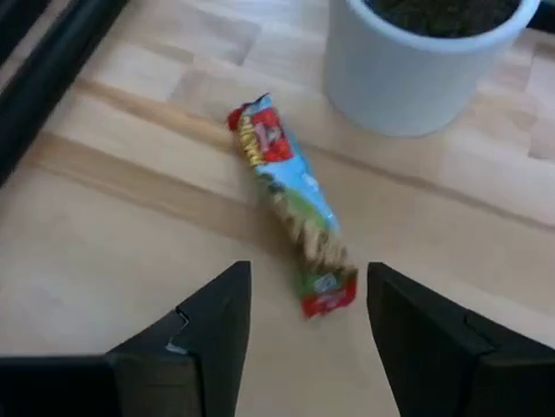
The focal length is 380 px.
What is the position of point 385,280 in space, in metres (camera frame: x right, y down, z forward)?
(0.026, 0.017, 0.090)

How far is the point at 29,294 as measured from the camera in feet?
0.668

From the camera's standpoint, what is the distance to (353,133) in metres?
0.231

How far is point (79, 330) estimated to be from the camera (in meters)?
0.197

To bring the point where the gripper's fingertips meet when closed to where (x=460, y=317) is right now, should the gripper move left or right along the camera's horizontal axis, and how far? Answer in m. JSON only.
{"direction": "right", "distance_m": 0.025}

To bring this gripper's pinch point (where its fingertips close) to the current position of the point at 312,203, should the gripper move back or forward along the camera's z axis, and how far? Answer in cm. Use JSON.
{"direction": "forward", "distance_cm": 8.5}

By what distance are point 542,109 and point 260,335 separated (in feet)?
0.720

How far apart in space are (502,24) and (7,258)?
0.280m

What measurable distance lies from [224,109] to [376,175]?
4.07 inches

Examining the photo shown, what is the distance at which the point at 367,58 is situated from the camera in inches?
7.18

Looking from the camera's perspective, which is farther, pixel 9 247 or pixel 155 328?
pixel 9 247

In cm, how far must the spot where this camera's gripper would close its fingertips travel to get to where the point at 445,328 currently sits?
4.7

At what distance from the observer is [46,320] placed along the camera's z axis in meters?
0.199

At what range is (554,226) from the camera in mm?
208

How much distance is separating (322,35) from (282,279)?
0.554 feet

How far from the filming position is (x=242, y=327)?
8.9 centimetres

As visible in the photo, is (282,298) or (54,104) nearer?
(282,298)

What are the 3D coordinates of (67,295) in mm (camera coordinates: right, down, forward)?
(-115, 48, 203)

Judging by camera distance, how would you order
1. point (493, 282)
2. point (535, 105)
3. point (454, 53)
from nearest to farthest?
1. point (454, 53)
2. point (493, 282)
3. point (535, 105)

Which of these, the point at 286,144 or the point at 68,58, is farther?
the point at 68,58

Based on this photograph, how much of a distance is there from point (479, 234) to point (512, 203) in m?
0.029

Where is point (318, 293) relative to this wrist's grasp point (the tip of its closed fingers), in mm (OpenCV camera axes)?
(11, 22, 76)

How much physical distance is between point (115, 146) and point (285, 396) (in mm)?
176

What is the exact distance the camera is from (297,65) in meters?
0.250

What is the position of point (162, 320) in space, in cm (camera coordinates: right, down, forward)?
(-2.2, 2.1, 7.0)

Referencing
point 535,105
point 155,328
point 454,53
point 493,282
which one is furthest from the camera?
point 535,105

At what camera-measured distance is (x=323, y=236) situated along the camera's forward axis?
0.612 feet
